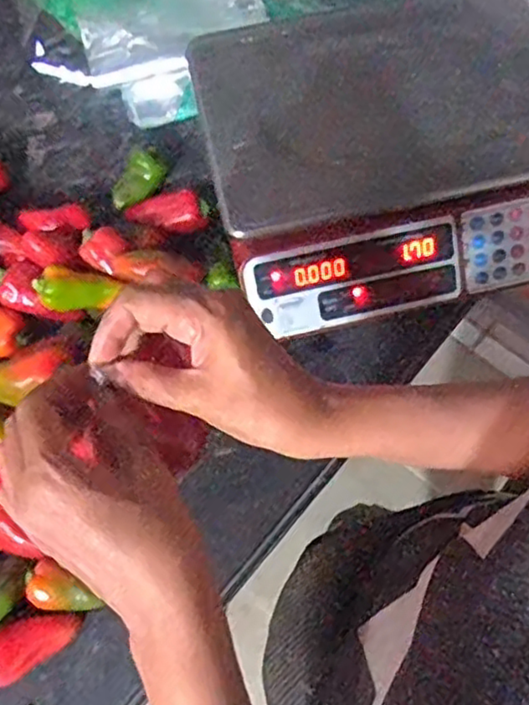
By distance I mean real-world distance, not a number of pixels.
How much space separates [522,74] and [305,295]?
29.1cm

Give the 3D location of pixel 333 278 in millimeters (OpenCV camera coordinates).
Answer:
(66, -71, 622)

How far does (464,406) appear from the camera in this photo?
13.86 inches

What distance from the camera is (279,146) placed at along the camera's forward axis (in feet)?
2.043

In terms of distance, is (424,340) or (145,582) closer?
(145,582)

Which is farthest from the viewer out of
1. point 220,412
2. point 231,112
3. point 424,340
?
point 424,340

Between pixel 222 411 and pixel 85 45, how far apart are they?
578 millimetres

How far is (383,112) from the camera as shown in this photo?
0.626m

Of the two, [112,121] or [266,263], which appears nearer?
[266,263]

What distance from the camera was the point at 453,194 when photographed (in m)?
0.609

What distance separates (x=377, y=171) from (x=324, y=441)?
1.180 ft

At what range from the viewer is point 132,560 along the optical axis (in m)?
0.303

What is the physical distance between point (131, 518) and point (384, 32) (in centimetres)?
53.6

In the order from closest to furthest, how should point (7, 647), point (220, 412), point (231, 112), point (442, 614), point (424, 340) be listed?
point (442, 614) < point (220, 412) < point (7, 647) < point (231, 112) < point (424, 340)

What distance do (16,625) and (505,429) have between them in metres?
0.452

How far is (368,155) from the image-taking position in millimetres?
624

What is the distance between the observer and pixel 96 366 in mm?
351

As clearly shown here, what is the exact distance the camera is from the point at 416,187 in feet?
2.029

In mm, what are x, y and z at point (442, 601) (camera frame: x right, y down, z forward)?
(80, 113, 293)

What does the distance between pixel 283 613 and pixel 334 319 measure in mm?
286

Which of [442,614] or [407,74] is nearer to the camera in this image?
[442,614]

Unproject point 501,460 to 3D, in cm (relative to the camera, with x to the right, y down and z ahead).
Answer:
(12.5, 5.7, 34.1)

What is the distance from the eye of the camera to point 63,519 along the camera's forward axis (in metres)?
0.303
